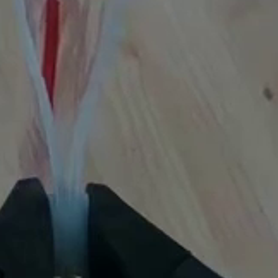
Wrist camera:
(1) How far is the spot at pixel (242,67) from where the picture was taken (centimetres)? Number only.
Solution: 29.7
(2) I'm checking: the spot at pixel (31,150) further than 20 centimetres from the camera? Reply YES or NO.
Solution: YES
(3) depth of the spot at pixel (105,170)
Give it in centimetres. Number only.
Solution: 27.3
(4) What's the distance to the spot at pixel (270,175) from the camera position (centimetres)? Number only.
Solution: 28.0
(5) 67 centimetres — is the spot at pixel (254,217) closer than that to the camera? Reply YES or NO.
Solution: YES
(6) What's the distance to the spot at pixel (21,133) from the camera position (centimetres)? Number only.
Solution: 27.6
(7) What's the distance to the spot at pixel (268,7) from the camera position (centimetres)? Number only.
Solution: 31.0
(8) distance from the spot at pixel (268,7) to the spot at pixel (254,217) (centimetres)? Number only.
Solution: 11.1
